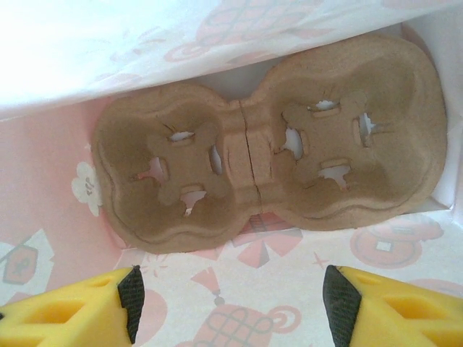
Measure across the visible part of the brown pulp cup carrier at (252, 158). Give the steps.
Physical size: about 21.3 cm
Opposite edges: (103, 196), (444, 110)
Size in the image = sqrt((444 - 103)^2 + (196 - 110)^2) = 352 px
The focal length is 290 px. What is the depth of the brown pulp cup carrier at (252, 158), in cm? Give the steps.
Depth = focal length * physical size / size in the image = 290 * 21.3 / 352 = 17.5 cm
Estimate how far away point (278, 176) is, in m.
0.182
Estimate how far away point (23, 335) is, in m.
0.057
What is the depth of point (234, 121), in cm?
17.5
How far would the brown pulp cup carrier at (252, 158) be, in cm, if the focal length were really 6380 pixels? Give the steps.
Depth = focal length * physical size / size in the image = 6380 * 21.3 / 352 = 386.1 cm
